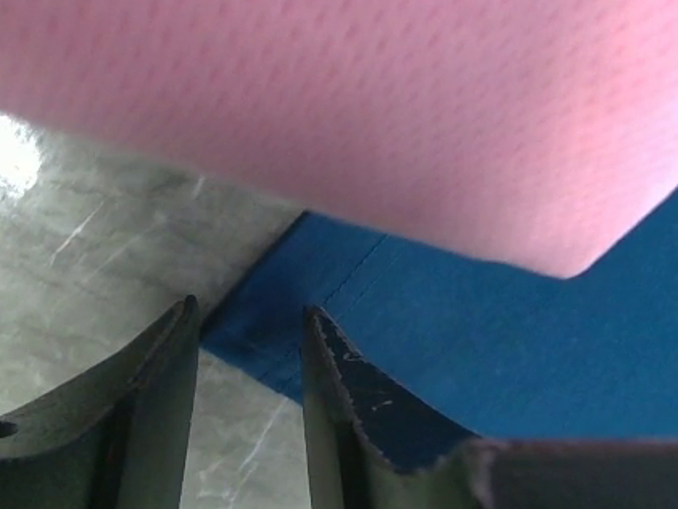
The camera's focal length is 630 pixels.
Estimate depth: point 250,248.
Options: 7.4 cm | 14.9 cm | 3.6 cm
14.9 cm
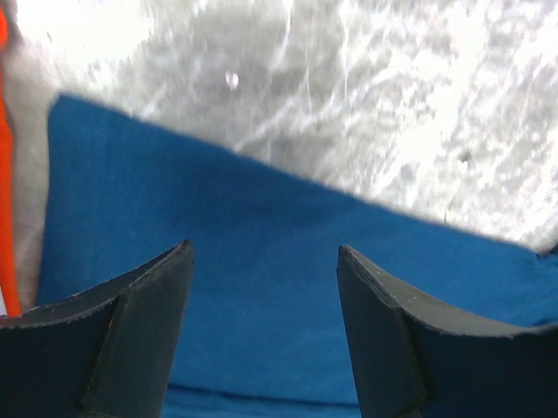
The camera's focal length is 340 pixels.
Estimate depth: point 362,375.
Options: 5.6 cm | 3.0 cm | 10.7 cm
10.7 cm
